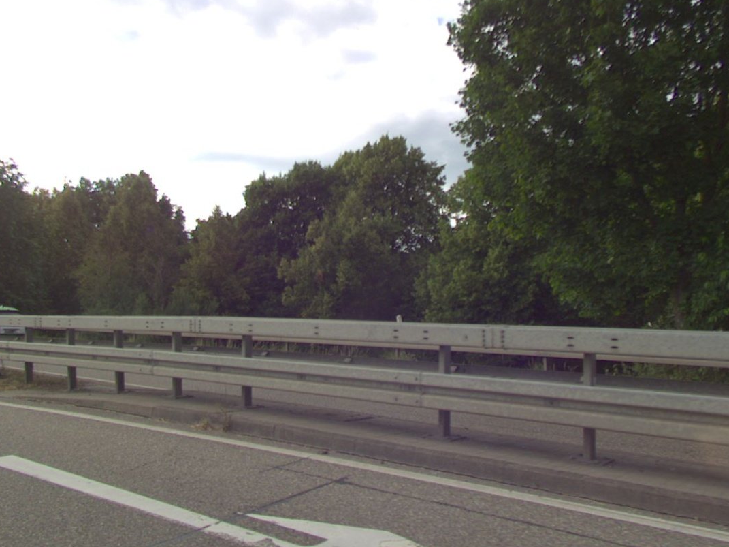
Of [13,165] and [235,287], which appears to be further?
[235,287]

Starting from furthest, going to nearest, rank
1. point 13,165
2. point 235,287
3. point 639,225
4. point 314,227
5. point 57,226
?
point 57,226 > point 314,227 > point 235,287 > point 13,165 > point 639,225

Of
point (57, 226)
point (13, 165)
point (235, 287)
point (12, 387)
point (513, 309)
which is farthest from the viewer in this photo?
point (57, 226)

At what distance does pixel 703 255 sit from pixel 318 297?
23.8 m

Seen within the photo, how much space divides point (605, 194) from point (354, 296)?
2204cm

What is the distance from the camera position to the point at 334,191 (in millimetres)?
44280

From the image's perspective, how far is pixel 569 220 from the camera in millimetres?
17592

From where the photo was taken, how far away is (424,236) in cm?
4068

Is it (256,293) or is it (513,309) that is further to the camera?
(256,293)

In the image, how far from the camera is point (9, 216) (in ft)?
122

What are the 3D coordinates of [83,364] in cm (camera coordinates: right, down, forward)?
(-402, 126, 936)

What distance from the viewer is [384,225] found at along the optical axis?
129ft

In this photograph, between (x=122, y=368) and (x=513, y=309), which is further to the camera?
(x=513, y=309)

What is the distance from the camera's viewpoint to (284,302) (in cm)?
3592

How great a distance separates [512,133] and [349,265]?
18.1m

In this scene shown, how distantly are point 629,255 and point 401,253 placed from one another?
28.0 metres

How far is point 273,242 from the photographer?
146 feet

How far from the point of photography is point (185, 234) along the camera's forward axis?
60.0 metres

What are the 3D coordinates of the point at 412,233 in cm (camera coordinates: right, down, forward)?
(296, -240, 4334)

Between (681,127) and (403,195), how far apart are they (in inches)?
1119

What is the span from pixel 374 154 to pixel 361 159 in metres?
0.87

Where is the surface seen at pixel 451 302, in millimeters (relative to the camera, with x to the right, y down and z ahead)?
(3648, 1182, 29388)

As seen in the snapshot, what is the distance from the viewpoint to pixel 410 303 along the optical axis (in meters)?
39.0
